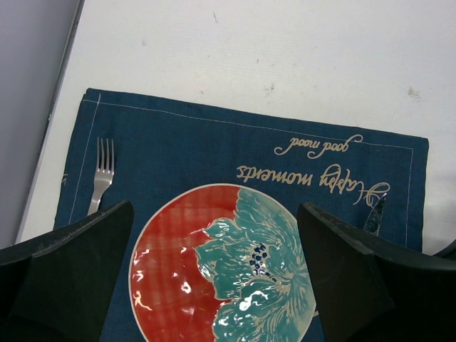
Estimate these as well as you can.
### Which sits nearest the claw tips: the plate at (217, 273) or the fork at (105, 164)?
The plate

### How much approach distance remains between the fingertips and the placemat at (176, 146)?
17.7 centimetres

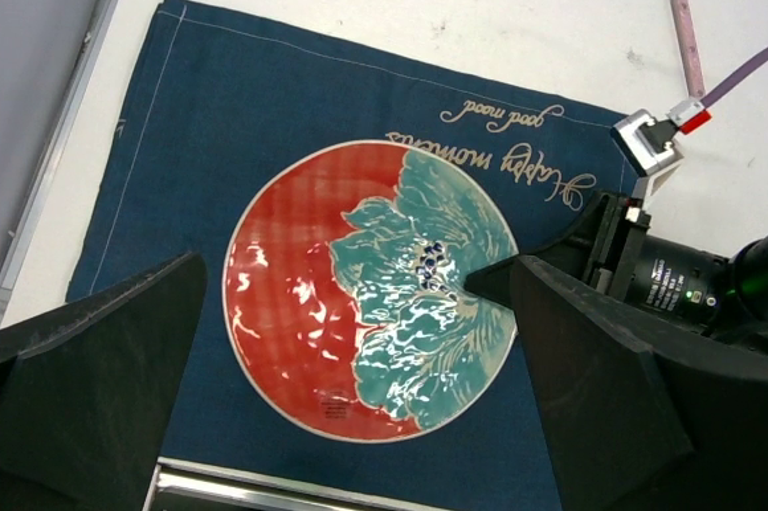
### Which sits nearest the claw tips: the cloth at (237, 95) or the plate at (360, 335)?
The plate

